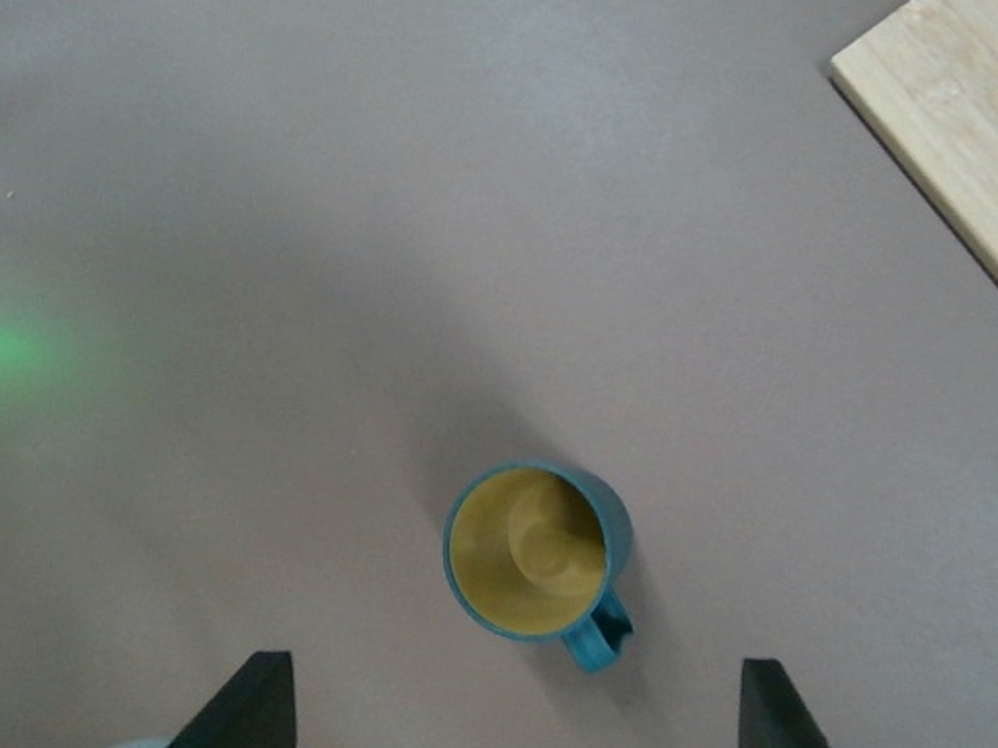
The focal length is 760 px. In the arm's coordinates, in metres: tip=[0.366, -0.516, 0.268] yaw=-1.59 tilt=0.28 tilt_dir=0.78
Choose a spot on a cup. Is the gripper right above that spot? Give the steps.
Cup: pixel (534, 553)
Spot straight below the gripper: (650, 569)
Error right in the picture ≈ -0.066 m
Error up in the picture ≈ 0.010 m
Picture right, in the arm's axes = (cos(yaw), sin(yaw)) = (cos(-1.59), sin(-1.59)) = (-0.019, -1.000)
Picture up, in the arm's axes = (-sin(yaw), cos(yaw)) = (1.000, -0.019)
Move = error right × picture right + error up × picture up = -0.066 × (-0.019, -1.000) + 0.010 × (1.000, -0.019) = (0.011, 0.066) m
Target = tip + move = (0.366, -0.516) + (0.011, 0.066) = (0.377, -0.450) m
Distance to move = √(0.011² + 0.066²) = 0.067 m
Lined up (within 0.02 m)? 0.067 ≥ 0.02, so no
